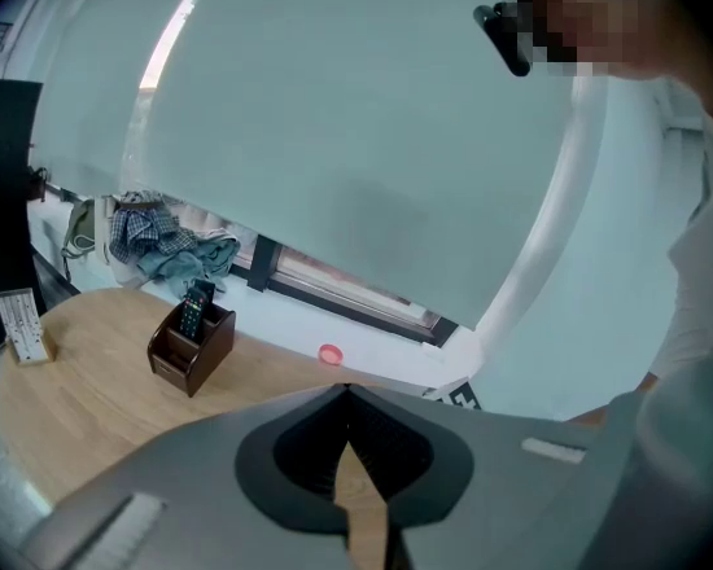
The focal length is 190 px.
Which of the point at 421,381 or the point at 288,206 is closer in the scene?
the point at 288,206

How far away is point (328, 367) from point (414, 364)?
0.44 metres

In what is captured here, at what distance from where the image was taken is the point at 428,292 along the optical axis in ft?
2.33

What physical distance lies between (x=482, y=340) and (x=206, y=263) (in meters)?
1.17

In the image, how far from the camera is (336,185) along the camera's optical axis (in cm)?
58.9

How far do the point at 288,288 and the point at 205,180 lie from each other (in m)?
0.55

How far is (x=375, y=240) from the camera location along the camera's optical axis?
2.145 ft

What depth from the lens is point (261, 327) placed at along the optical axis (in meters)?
0.61

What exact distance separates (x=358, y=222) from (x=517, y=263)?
26.68 inches

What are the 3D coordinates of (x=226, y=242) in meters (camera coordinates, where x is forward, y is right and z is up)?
(0.676, -0.515, 0.170)

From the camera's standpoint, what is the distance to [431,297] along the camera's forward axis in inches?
28.21

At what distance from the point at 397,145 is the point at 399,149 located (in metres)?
0.01

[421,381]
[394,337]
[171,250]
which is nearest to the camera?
[171,250]

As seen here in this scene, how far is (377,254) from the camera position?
67.0 centimetres

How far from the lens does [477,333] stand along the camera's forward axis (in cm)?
78.4

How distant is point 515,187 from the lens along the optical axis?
575mm

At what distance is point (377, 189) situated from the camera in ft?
1.95

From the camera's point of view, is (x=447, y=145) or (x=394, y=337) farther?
(x=394, y=337)

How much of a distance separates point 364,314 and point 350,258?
31.1 centimetres

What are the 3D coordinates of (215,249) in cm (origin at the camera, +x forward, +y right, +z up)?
(65.6, -55.0, 14.3)

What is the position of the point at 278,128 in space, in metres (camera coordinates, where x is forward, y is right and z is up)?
(0.510, -0.249, 0.514)

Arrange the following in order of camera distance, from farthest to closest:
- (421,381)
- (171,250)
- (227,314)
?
(421,381), (171,250), (227,314)

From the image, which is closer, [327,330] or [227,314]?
[227,314]
